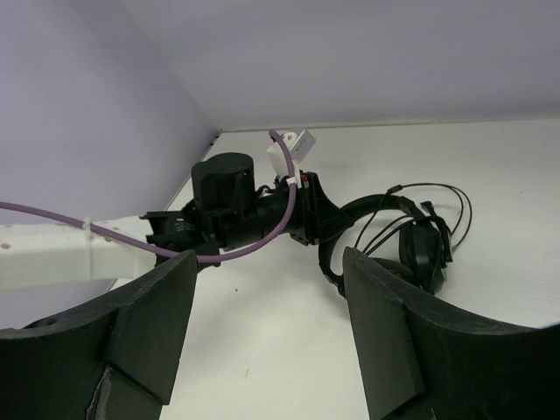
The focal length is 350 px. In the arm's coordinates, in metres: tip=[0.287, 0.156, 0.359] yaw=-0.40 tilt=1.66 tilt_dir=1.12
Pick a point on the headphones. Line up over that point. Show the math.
Headphones: pixel (411, 237)
Spot straight below the gripper: below the image
Offset right in the image ≈ 0.060 m
Offset up in the image ≈ 0.187 m
Image right, in the arm's axes = (cos(yaw), sin(yaw)) = (cos(-0.40), sin(-0.40)) = (0.921, -0.389)
Image up, in the arm's axes = (-sin(yaw), cos(yaw)) = (0.389, 0.921)
Move = offset right × image right + offset up × image up = 0.060 × (0.921, -0.389) + 0.187 × (0.389, 0.921) = (0.128, 0.149) m
Target = tip + move = (0.287, 0.156) + (0.128, 0.149) = (0.415, 0.305) m
Length of the move = √(0.128² + 0.149²) = 0.196 m
Lined up already (within 0.02 m)? 0.196 ≥ 0.02, so no
